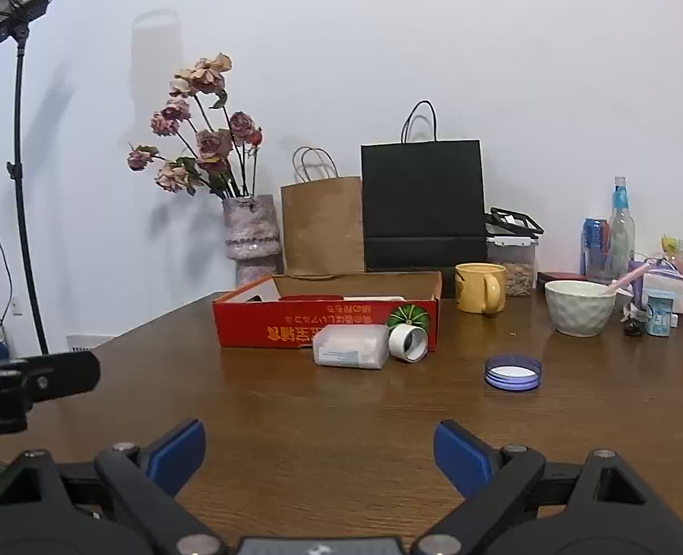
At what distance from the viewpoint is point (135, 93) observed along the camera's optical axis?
1.06 m

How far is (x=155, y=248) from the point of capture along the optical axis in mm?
1140

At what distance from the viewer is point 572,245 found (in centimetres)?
84.6

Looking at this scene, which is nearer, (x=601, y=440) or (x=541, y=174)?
(x=601, y=440)

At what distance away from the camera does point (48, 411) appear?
40.4 cm

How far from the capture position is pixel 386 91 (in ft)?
2.92

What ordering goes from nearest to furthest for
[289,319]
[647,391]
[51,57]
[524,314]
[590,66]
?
[647,391] → [289,319] → [524,314] → [590,66] → [51,57]

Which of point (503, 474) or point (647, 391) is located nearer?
point (503, 474)

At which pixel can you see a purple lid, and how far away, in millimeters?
(513, 372), 416 millimeters

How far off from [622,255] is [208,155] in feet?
2.99

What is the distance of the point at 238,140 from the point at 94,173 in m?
0.68

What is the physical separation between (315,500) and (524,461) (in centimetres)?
21.9

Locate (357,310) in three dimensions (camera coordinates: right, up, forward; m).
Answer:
(0.021, -0.043, 0.537)

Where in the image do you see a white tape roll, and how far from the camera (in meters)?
(409, 343), 0.498 meters

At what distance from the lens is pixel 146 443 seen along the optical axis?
0.34 m

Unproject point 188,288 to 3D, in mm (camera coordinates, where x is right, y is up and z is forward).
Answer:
(-440, -25, 1133)

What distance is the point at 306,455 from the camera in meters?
0.32

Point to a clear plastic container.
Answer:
(351, 347)

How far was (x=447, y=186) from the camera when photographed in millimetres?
797

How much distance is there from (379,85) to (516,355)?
0.69m
